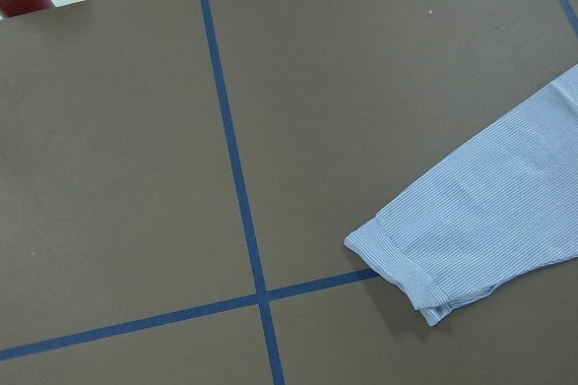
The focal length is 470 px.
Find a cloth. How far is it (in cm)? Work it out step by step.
Location: (523, 199)
Edge pixels: (477, 135), (565, 259)
Apparent span = √((565 − 477)² + (259 − 135)²) = 152 px
Actual span ≈ 14.8 cm
Distance from the camera = focal length × actual span / apparent span = 470 × 14.8 / 152 = 45.8 cm
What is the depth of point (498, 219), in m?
0.462
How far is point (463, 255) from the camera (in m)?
0.453
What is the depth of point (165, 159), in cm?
49.7
